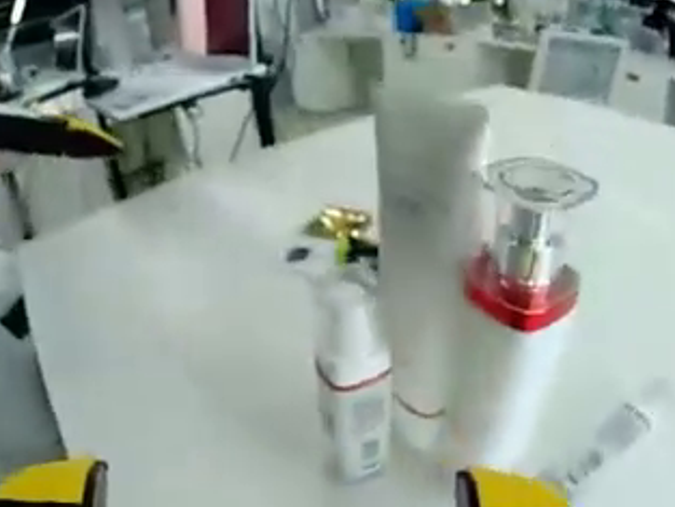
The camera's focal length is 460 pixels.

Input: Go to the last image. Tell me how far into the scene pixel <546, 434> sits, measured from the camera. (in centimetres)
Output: 23.9 cm
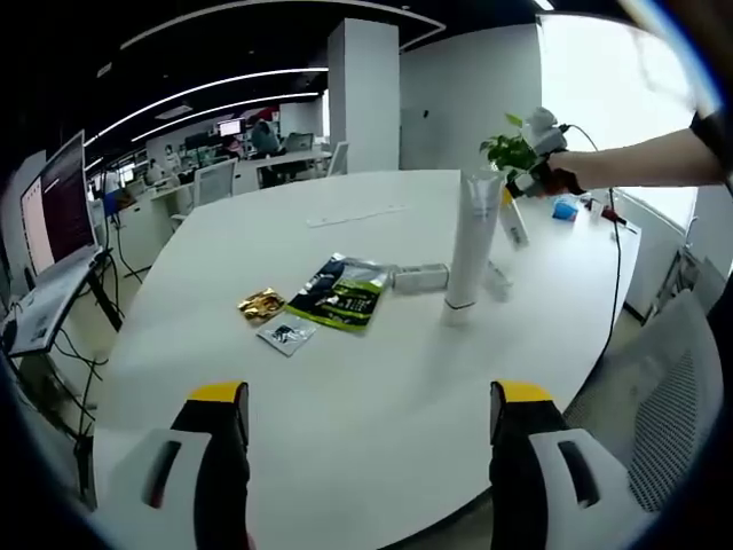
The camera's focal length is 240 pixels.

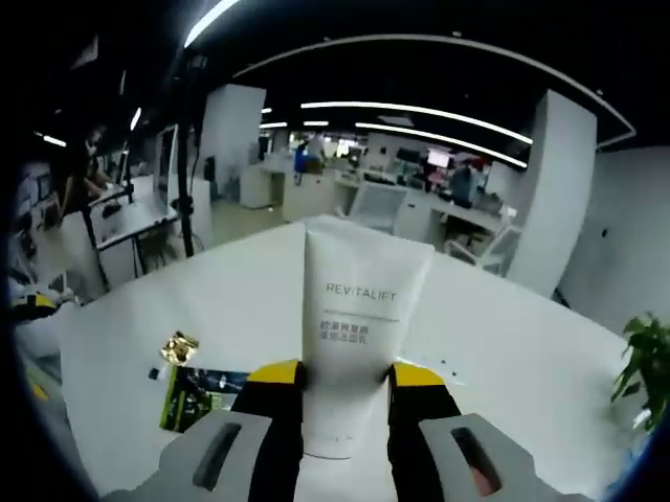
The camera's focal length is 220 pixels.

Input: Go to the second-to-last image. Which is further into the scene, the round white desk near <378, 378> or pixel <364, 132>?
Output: pixel <364, 132>
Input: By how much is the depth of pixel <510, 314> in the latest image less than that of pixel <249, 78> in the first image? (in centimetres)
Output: 18.7 cm
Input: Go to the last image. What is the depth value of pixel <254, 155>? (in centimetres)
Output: 325.6 cm
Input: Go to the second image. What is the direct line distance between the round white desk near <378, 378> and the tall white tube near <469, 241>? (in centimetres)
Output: 16.5 cm
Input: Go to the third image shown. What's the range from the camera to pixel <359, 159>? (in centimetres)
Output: 517.0 cm
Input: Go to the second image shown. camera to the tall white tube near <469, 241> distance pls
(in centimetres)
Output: 22.4 cm
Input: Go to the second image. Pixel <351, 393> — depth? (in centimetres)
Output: 21.8 cm
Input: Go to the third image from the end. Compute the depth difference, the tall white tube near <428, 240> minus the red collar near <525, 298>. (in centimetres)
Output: 3.2 cm
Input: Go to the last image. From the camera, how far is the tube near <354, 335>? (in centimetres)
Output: 9.3 cm
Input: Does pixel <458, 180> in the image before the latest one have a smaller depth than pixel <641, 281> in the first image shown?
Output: no
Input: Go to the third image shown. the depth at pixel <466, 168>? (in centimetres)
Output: 355.4 cm
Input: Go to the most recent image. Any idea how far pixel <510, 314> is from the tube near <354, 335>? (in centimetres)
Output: 64.9 cm
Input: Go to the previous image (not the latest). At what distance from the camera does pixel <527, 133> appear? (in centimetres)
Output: 27.6 cm
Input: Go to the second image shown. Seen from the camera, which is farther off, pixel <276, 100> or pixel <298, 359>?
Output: pixel <276, 100>
